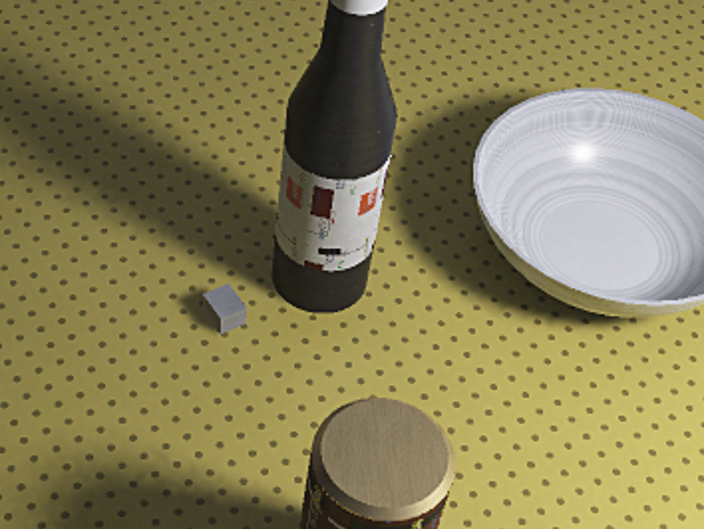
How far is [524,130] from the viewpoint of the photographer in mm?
861

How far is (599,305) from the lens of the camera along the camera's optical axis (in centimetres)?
75.9

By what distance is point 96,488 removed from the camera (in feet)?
2.276

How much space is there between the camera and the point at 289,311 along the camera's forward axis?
0.790m

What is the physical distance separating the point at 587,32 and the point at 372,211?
13.34 inches

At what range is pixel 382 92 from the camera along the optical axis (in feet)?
2.247

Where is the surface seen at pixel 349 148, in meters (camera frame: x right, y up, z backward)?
(-0.002, 0.061, -0.688)

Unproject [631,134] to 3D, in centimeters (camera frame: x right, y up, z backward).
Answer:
(18.5, 8.6, -88.0)

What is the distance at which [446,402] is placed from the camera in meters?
0.757

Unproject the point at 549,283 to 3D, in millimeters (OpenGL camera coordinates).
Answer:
(115, -11, -762)

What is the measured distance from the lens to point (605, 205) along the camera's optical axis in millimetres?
873

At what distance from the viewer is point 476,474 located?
727 millimetres

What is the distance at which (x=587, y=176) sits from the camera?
2.891 feet
